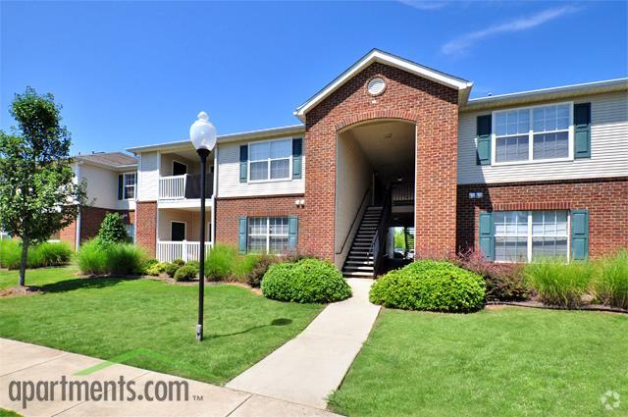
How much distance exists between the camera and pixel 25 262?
11508 mm

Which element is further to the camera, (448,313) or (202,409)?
(448,313)

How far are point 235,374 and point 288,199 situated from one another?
31.6 ft

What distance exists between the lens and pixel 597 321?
22.4 feet

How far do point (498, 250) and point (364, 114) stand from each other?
636 centimetres

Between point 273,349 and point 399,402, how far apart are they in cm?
244

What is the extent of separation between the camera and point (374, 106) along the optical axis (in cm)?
1137

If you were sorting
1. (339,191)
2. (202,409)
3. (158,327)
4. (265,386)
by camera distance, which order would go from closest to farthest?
(202,409), (265,386), (158,327), (339,191)

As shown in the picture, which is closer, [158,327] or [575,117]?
[158,327]

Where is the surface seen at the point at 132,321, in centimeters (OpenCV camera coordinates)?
(-395, 246, 721)

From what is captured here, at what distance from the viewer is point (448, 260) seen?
9.70 metres

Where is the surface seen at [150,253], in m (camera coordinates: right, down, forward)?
(-8.23, 2.27, 16.66)

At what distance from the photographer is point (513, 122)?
35.2 feet

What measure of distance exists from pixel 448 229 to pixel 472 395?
6.71 meters

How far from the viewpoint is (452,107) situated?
10367mm

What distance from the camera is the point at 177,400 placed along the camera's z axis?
385 cm

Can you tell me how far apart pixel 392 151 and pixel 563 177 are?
283 inches

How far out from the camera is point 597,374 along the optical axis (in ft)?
14.8

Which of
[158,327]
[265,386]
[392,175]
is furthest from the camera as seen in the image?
[392,175]

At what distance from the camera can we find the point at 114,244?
14.7 metres

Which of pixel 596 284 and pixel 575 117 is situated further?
pixel 575 117

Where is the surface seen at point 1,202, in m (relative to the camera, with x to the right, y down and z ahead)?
(-10.20, -0.19, 10.80)

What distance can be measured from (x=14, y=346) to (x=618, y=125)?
50.6 ft
